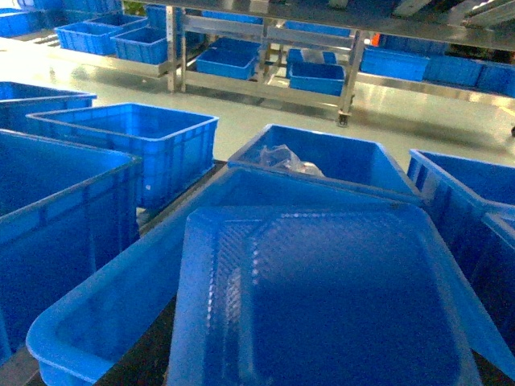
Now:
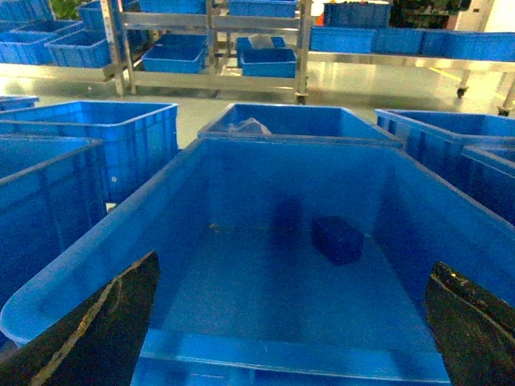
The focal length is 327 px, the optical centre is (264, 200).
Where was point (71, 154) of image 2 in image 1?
[113, 172]
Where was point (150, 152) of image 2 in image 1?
[185, 163]
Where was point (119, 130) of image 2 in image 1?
[159, 145]
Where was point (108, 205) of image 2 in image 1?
[138, 210]
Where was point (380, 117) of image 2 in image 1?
[413, 158]
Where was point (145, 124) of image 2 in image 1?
[184, 137]
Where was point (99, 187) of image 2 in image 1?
[132, 200]
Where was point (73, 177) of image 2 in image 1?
[112, 191]
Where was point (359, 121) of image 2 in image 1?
[388, 163]
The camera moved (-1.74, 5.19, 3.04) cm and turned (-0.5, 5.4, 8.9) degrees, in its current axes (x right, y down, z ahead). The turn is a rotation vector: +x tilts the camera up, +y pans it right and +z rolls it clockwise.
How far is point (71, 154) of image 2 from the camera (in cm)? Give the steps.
In image 1: (113, 172)
Lens distortion: small
Corrected for the turn = (113, 172) rotated by (0.5, -5.4, -8.9) degrees = (71, 195)
Parallax in y = 195 - 154 = 41 px
Pixels from centre = 195 - 200 = -5 px
Depth = (focal length · move down - pixels from centre · move ahead) / parallax = (327 · 5.19 - (-5) · 3.04) / 41 = (1697.13 - (-15.2)) / 41 = 1712.33 / 41 = 41.8 cm
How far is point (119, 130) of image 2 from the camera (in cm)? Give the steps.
In image 1: (159, 145)
Lens distortion: small
Corrected for the turn = (159, 145) rotated by (0.5, -5.4, -8.9) degrees = (116, 160)
Parallax in y = 160 - 130 = 30 px
Pixels from centre = 160 - 200 = -40 px
Depth = (focal length · move down - pixels from centre · move ahead) / parallax = (327 · 5.19 - (-40) · 3.04) / 30 = (1697.13 - (-121.6)) / 30 = 1818.73 / 30 = 60.6 cm
